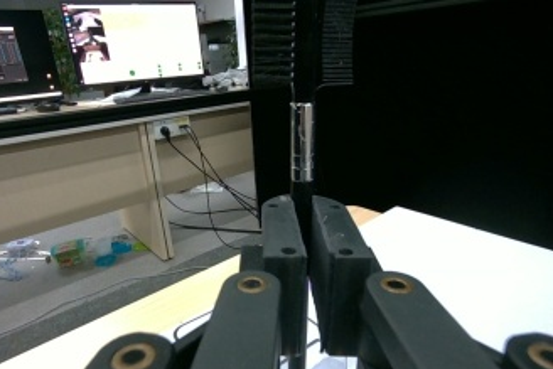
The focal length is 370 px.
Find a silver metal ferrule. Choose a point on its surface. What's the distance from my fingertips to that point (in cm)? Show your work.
Where the fingertips would meet: at (303, 226), depth ≈ 11.4 cm
Silver metal ferrule: at (302, 108), depth ≈ 9.8 cm
Ahead = object depth − fingertip depth = 9.8 − 11.4 = -1.6 cm
Right of the fingertips ≈ -0.1 cm
Down from the fingertips ≈ -3.2 cm
Distance = √(ahead² + right² + down²) = √((-1.6)² + (-0.1)² + (-3.2)²) = 3.6 cm
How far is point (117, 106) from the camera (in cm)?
97.5
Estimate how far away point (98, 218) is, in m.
2.285
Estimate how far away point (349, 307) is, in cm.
7.9
